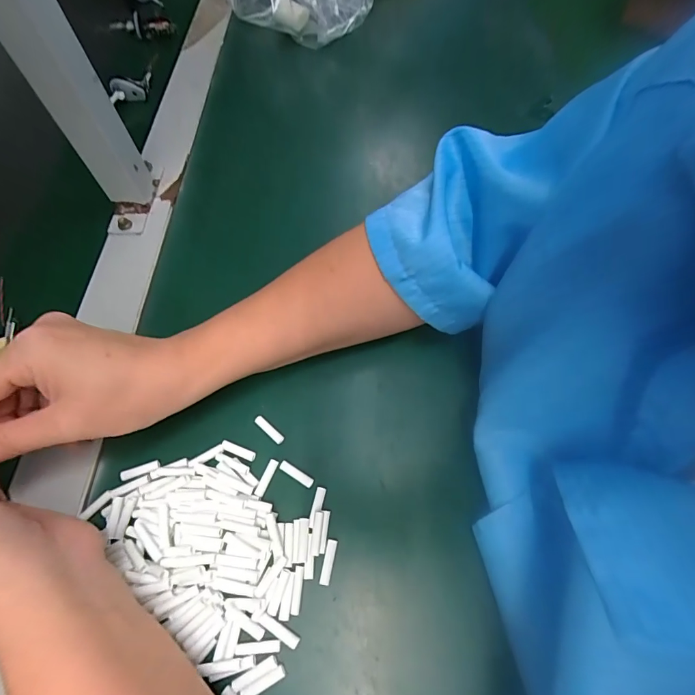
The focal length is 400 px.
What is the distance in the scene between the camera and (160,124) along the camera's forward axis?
0.40 m

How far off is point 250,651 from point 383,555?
82 mm

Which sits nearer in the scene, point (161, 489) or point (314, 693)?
point (314, 693)

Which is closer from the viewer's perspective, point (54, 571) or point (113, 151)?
point (54, 571)

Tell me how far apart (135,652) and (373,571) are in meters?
0.12

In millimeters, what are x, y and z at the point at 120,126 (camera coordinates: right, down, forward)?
(-178, -174, 313)

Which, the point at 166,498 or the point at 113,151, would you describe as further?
the point at 113,151

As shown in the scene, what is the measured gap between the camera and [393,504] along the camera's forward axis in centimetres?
23.8

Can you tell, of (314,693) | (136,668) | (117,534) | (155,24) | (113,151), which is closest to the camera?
(136,668)

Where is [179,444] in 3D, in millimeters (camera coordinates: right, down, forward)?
(-107, 62, 254)

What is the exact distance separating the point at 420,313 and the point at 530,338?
70 mm

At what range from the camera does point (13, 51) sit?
0.804 ft

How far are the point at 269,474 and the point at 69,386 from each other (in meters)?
0.12

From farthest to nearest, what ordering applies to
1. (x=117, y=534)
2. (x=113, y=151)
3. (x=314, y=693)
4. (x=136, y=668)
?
(x=113, y=151) → (x=117, y=534) → (x=314, y=693) → (x=136, y=668)

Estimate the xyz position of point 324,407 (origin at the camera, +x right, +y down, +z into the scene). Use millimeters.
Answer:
(-15, 40, 267)

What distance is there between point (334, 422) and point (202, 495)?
0.09m

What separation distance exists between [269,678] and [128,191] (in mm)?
360

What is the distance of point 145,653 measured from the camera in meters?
0.17

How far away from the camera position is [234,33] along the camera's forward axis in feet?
1.56

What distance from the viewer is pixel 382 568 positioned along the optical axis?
0.22 meters

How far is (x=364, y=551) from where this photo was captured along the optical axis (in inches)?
8.89

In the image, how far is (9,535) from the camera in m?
0.17

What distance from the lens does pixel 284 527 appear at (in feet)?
0.75
